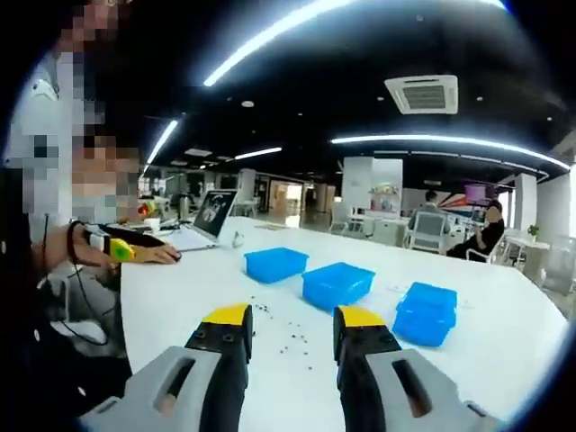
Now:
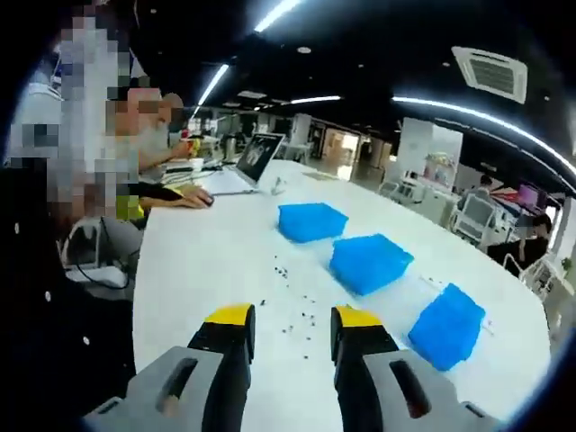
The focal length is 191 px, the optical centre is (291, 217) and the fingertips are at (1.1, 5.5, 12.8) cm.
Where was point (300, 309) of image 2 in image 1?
[289, 333]
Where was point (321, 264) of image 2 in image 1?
[295, 295]
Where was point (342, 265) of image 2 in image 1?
[314, 292]
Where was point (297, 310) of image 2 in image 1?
[286, 334]
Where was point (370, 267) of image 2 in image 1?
[339, 289]
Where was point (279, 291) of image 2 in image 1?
[265, 322]
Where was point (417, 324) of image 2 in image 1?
[396, 319]
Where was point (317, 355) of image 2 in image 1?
[317, 364]
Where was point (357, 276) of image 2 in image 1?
[330, 299]
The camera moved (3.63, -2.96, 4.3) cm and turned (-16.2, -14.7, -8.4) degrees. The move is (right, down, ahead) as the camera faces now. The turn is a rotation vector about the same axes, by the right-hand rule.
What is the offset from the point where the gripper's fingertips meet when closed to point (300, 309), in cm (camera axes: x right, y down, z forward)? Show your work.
In image 1: (289, 333)
Lens distortion: too large to triangulate
Estimated depth ≈ 27.1 cm
Right of the camera ≈ 1.4 cm
Down from the camera ≈ 14.3 cm
From the fingertips = (right, down, depth) − fingertips = (1.4, 14.3, 27.1) − (1.1, 5.5, 12.8) = (0.3, 8.8, 14.3) cm
Between the fingers? no
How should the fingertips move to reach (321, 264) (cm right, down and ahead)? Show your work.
In image 1: (295, 295)
Lens distortion: too large to triangulate
Estimated depth ≈ 38.7 cm
Right of the camera ≈ 6.3 cm
Down from the camera ≈ 9.8 cm
From the fingertips = (right, down, depth) − fingertips = (6.3, 9.8, 38.7) − (1.1, 5.5, 12.8) = (5.2, 4.3, 25.9) cm
Between the fingers? no
